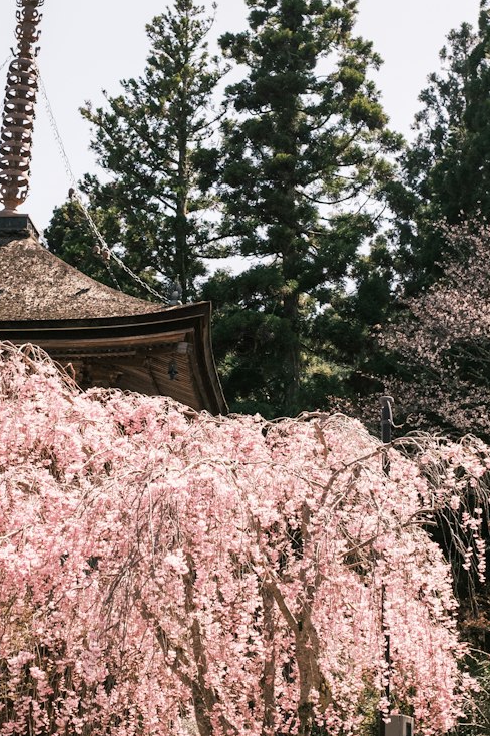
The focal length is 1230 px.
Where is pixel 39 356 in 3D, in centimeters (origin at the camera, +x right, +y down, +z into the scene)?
(-203, -12, 1218)

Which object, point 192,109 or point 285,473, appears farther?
point 192,109

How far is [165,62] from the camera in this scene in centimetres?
3572

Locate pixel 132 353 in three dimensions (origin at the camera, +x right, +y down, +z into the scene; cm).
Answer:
(-140, -19, 1541)

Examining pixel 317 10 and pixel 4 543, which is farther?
pixel 317 10

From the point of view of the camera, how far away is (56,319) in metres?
15.3

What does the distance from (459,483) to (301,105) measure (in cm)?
2473

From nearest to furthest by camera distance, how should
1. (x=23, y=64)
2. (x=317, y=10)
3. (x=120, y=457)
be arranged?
(x=120, y=457), (x=23, y=64), (x=317, y=10)

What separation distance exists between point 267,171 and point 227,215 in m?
1.57

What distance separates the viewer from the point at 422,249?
29686mm

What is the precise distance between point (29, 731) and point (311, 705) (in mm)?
4277

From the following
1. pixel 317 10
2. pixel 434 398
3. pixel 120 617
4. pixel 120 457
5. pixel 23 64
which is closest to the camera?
pixel 120 617

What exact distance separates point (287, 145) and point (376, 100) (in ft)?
9.75

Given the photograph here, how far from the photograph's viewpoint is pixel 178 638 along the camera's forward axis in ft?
30.8

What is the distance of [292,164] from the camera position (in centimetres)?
3203

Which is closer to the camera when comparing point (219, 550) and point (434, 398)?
point (219, 550)

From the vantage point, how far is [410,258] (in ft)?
99.4

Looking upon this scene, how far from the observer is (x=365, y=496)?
9267 millimetres

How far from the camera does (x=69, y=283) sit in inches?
671

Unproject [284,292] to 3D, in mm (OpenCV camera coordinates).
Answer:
(948, -1845, 29963)

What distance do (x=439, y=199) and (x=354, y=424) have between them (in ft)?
64.8

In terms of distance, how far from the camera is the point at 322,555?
9049mm

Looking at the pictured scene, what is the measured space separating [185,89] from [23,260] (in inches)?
737
